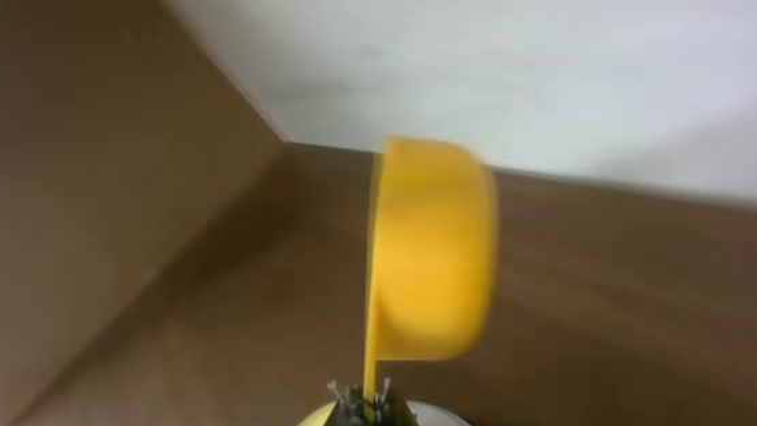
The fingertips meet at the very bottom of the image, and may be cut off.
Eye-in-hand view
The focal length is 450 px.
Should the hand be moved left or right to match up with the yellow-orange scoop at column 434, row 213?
Right
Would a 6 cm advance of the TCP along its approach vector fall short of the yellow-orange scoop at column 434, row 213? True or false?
False
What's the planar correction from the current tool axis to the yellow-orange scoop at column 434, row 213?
1.3 cm right and 3.5 cm up
